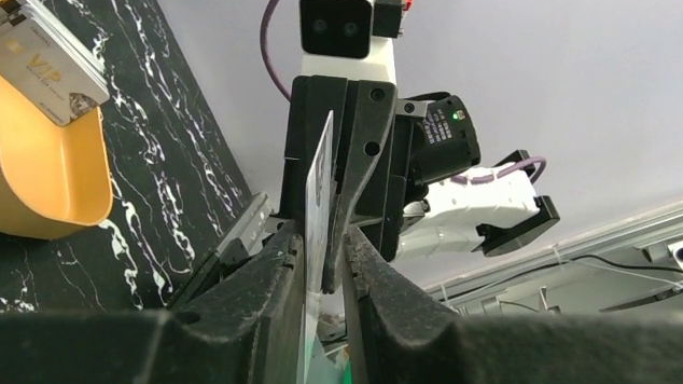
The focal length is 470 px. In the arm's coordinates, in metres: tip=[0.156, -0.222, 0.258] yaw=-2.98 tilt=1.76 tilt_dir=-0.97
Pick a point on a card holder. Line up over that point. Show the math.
Card holder: pixel (32, 163)
Spot straight below the gripper: left of the picture
Gap right in the picture ≈ -0.036 m, after correcting for the viewing angle (in raw pixels, the point is right of the landing spot)
Gap up in the picture ≈ 0.210 m
Picture right, in the arm's axes = (cos(yaw), sin(yaw)) = (cos(-2.98), sin(-2.98)) = (-0.987, -0.161)
Picture up, in the arm's axes = (-sin(yaw), cos(yaw)) = (0.161, -0.987)
Move = gap right × picture right + gap up × picture up = -0.036 × (-0.987, -0.161) + 0.210 × (0.161, -0.987) = (0.069, -0.201) m
Goal = tip + move = (0.156, -0.222) + (0.069, -0.201) = (0.225, -0.423) m
Distance to move = √(0.069² + (-0.201)²) = 0.213 m
Lined up before moving (within 0.02 m)? 0.213 ≥ 0.02, so no
